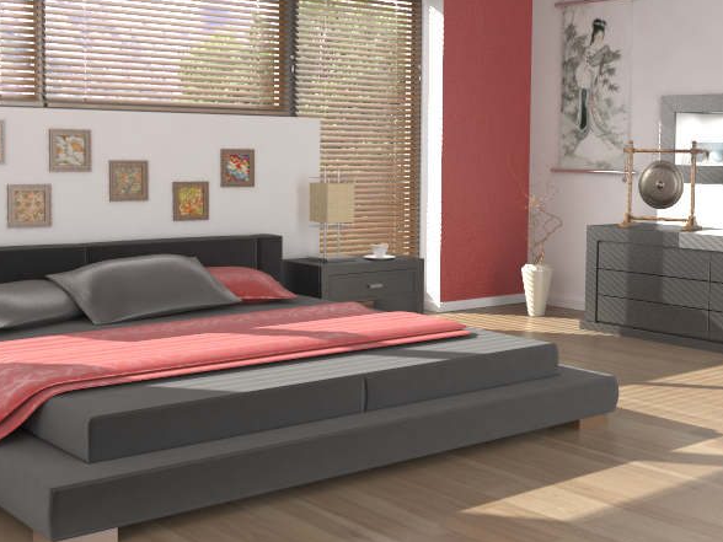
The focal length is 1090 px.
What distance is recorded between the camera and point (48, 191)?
5.22 metres

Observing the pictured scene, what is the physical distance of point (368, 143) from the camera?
6.77 metres

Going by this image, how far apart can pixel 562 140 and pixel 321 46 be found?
5.64ft

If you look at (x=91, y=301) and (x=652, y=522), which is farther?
(x=91, y=301)

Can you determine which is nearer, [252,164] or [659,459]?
[659,459]

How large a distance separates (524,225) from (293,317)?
3.19 metres

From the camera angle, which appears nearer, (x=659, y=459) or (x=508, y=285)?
(x=659, y=459)

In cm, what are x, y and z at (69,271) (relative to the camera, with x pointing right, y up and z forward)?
(-134, 0, 513)

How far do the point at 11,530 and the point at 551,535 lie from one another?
4.75ft

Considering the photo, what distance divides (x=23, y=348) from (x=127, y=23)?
2.42m

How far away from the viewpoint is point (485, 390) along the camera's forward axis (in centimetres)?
385

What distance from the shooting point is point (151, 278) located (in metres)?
4.75

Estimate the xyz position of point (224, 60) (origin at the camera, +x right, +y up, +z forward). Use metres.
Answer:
(-0.75, 1.16, 6.04)

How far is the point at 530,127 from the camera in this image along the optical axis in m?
7.28

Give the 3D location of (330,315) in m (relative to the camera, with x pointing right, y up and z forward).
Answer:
(-0.13, -0.18, 4.58)

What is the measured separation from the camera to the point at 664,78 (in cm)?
638

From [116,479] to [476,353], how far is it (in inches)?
57.7

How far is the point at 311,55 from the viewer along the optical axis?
6371 mm

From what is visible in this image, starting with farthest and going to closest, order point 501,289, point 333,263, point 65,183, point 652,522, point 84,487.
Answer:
point 501,289
point 333,263
point 65,183
point 652,522
point 84,487

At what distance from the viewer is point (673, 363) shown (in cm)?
528

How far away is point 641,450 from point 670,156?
3050 millimetres

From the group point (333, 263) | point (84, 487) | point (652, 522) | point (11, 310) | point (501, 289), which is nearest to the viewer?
point (84, 487)

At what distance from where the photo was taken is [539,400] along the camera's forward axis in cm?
383
